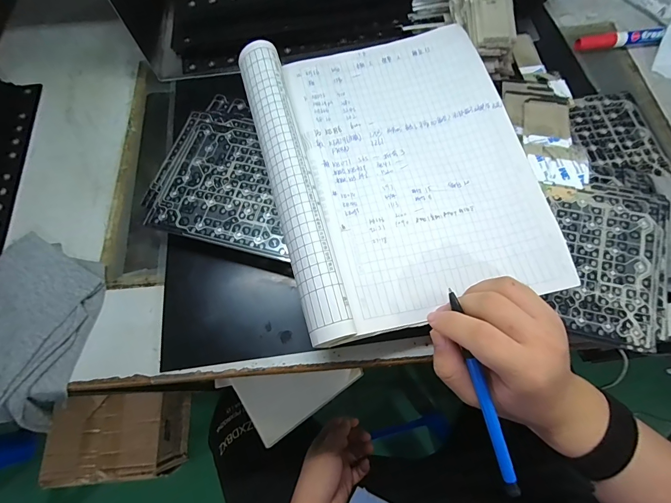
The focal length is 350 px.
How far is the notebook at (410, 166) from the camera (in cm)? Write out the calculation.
Edge pixels: (259, 40), (339, 345)
Real size parallel to the image plane ≈ 28.3 cm
Apparent size = √((339 − 259)² + (345 − 40)²) = 315 px
Distance = focal length × real size / apparent size = 350 × 28.3 / 315 = 31.4 cm
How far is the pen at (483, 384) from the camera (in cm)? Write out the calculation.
Edge pixels: (449, 289), (516, 496)
Real size parallel to the image plane ≈ 14.9 cm
Apparent size = √((516 − 449)² + (496 − 289)²) = 218 px
Distance = focal length × real size / apparent size = 350 × 14.9 / 218 = 23.9 cm
